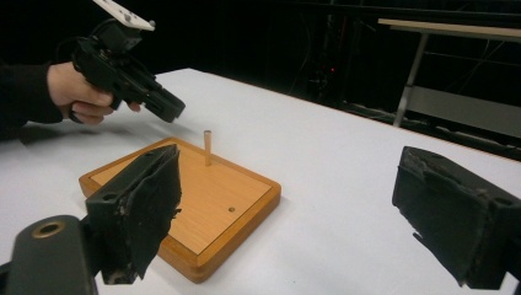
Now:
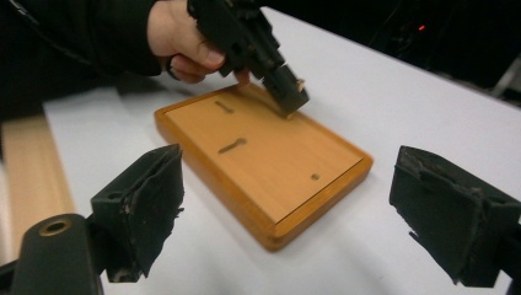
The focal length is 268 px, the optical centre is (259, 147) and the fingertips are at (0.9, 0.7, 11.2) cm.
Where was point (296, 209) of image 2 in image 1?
[215, 239]
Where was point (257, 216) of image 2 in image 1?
[181, 252]
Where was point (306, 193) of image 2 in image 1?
[224, 224]
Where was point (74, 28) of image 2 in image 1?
out of view
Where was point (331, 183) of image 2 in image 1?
[245, 212]
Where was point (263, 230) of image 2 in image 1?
[187, 263]
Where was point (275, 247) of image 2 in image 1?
[200, 277]
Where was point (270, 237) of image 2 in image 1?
[194, 267]
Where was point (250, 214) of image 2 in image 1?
[174, 252]
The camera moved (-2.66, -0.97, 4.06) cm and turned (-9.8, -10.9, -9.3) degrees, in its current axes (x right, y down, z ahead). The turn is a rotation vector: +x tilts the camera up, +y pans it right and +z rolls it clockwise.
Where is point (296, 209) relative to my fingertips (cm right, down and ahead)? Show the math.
Same point in image 1: (215, 239)
Lens distortion: small
Corrected for the turn = (215, 239) rotated by (9.8, 10.9, 9.3) degrees = (257, 185)
Disparity in x = 257 - 296 = -39 px
Pixels from centre = 257 - 259 = -2 px
Depth = (focal length × move right - pixels from centre × move ahead) / disparity = (268 × (-2.66) - (-2) × 4.06) / (-39) = (-712.88 - (-8.12)) / (-39) = -704.76 / (-39) = 18.1 cm
Right of the camera = (x - centre x) × depth / focal length = (296 - 259) × 18.1 / 268 = 2.5 cm
Down from the camera = (y - centre y) × depth / focal length = (209 - 147) × 18.1 / 268 = 4.2 cm
Offset = (right, down, depth) - fingertips = (2.5, 4.2, 18.1) - (0.9, 0.7, 11.2) = (1.6, 3.5, 6.9) cm
If I closed now, would that point be between the fingertips? no
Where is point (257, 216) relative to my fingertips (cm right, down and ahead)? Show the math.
Same point in image 1: (181, 252)
Lens distortion: small
Corrected for the turn = (181, 252) rotated by (9.8, 10.9, 9.3) degrees = (225, 190)
Disparity in x = 225 - 257 = -32 px
Pixels from centre = 225 - 259 = -34 px
Depth = (focal length × move right - pixels from centre × move ahead) / disparity = (268 × (-2.66) - (-34) × 4.06) / (-32) = (-712.88 - (-138.04)) / (-32) = -574.84 / (-32) = 18.0 cm
Right of the camera = (x - centre x) × depth / focal length = (257 - 259) × 18.0 / 268 = -0.1 cm
Down from the camera = (y - centre y) × depth / focal length = (216 - 147) × 18.0 / 268 = 4.6 cm
Offset = (right, down, depth) - fingertips = (-0.1, 4.6, 18.0) - (0.9, 0.7, 11.2) = (-1.0, 3.9, 6.8) cm
If I closed now, would that point be between the fingertips? no
